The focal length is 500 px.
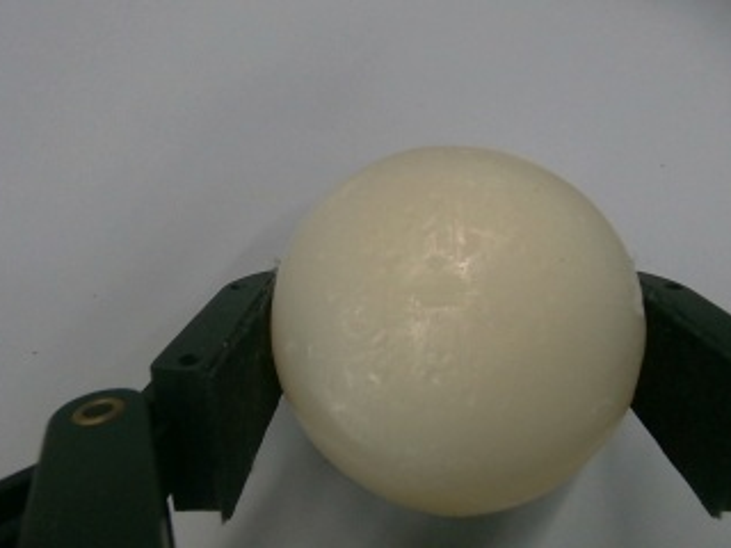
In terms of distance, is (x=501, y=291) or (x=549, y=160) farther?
(x=549, y=160)

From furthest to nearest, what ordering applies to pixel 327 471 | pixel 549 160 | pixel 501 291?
pixel 549 160
pixel 327 471
pixel 501 291

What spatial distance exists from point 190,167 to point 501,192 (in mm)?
98

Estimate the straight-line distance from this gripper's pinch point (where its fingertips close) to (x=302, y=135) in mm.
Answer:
68

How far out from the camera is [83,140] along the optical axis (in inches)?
5.85

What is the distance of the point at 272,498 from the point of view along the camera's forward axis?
0.107 meters

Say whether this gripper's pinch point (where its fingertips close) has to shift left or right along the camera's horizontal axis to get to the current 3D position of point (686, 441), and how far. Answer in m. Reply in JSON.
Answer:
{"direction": "right", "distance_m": 0.033}

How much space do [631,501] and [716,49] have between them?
0.143m

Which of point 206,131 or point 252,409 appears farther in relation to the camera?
point 206,131

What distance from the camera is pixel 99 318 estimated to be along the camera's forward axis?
0.126 m

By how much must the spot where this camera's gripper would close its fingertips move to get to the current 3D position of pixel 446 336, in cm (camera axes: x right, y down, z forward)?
(-0.6, 0.2, -4.2)

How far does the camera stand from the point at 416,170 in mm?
81

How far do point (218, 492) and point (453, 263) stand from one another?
0.047m

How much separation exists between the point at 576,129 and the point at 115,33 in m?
0.151

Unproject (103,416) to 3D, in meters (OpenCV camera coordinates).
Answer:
(-0.034, 0.018, 0.065)

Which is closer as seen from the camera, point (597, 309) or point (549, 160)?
point (597, 309)

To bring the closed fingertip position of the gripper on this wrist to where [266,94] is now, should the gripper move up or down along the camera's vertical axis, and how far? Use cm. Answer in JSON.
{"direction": "up", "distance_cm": 6.1}

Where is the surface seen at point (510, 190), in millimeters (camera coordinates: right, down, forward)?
(23, -13, 77)

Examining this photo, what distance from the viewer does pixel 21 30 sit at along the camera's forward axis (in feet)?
0.552

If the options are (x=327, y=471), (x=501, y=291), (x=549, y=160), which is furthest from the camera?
(x=549, y=160)

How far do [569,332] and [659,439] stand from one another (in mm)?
30

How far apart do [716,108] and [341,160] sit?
115 mm

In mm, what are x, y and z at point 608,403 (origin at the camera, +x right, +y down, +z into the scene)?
(36, 19, 71)

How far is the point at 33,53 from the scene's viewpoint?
0.538 ft

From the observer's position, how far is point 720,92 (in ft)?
0.477

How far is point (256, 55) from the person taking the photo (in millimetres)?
159

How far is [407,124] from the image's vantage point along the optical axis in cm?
14.6
